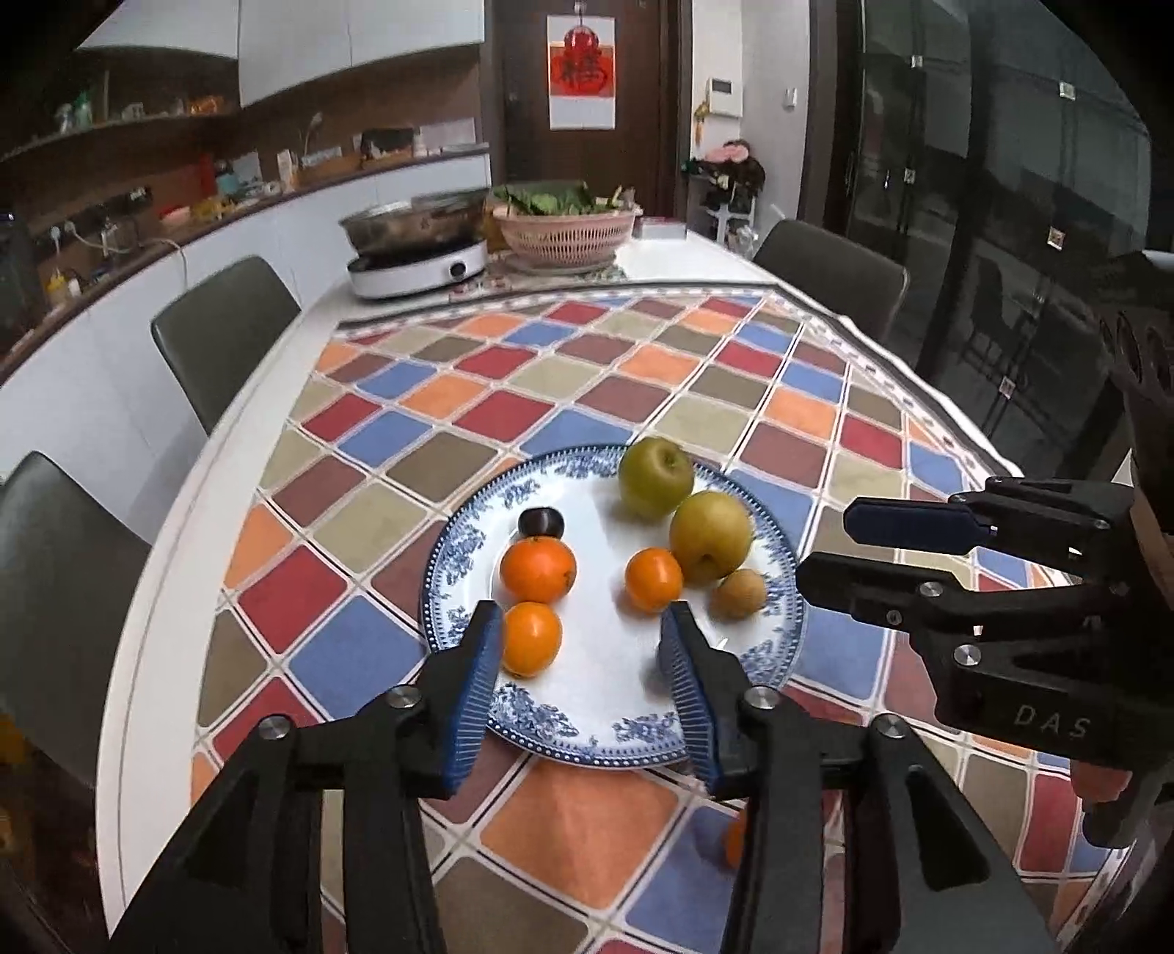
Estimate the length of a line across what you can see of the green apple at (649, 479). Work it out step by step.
Actual size ≈ 4.9 cm
Endpoints: (624, 504), (682, 449)
Apparent size = √((682 - 624)² + (504 - 449)²) = 80 px
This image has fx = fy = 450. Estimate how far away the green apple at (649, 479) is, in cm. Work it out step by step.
Distance = focal length · actual size / apparent size = 450 · 4.9 / 80 = 27.6 cm
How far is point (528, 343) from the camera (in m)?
0.480
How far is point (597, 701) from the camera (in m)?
0.200
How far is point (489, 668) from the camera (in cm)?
10.4
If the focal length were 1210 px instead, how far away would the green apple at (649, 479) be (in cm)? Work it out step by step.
Distance = focal length · actual size / apparent size = 1210 · 4.9 / 80 = 74.1 cm
